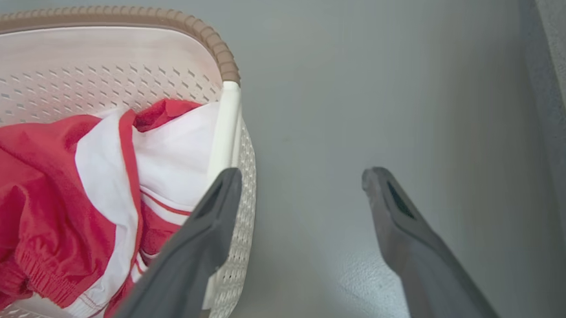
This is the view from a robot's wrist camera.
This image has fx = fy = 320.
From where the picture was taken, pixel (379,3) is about 14.1 in away.
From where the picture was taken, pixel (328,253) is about 10.6 in away.
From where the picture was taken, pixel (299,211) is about 11.3 in away.
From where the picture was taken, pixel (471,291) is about 2.6 in away.
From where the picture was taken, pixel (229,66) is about 6.9 in away.
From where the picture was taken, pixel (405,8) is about 13.8 in away.
